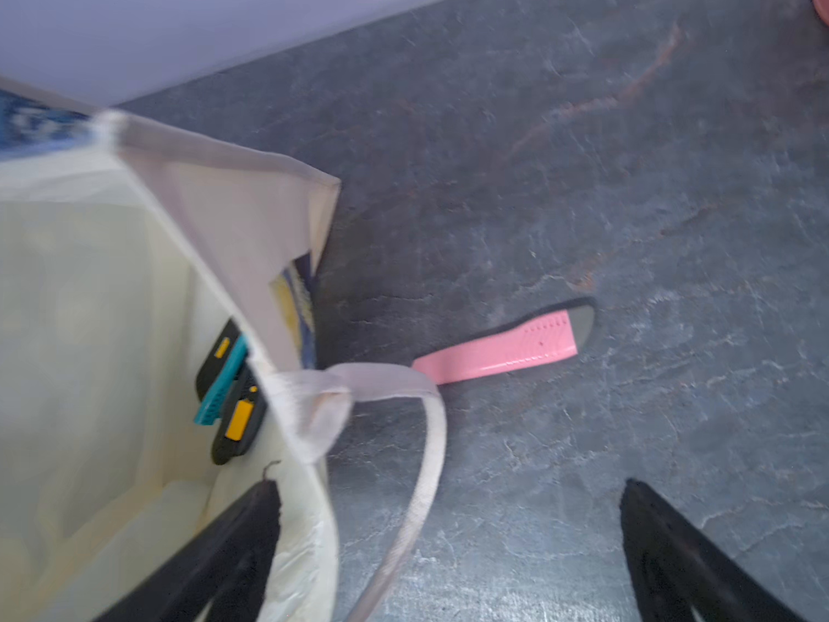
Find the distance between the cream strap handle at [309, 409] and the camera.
5.5 in
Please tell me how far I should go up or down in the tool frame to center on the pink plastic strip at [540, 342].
2.7 in down
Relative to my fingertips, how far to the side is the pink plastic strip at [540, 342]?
2.8 in right
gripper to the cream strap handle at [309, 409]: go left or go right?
left
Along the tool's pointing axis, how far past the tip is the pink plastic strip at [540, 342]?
7.0 in
